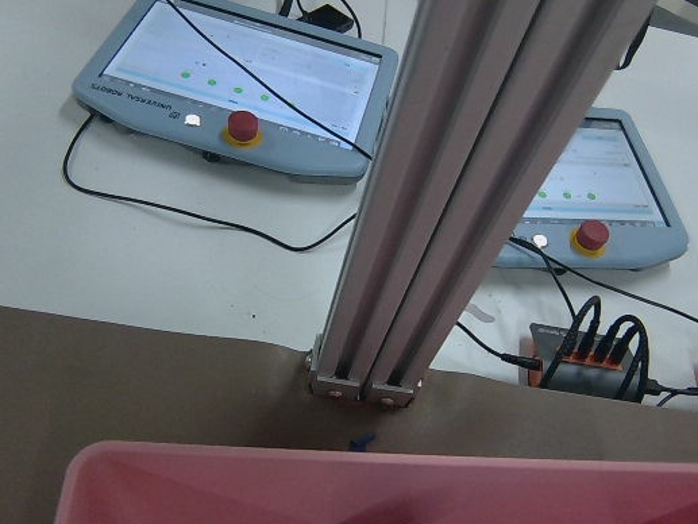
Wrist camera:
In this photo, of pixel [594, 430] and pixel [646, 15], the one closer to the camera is pixel [646, 15].
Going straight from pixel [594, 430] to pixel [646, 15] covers 29.7 cm.
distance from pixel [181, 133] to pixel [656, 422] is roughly 48.2 cm
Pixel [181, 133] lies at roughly 61.7 cm from the camera.
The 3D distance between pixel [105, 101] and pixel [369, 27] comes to 34.9 cm.
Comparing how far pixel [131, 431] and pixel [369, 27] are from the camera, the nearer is pixel [131, 431].
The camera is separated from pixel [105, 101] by 62.2 cm.
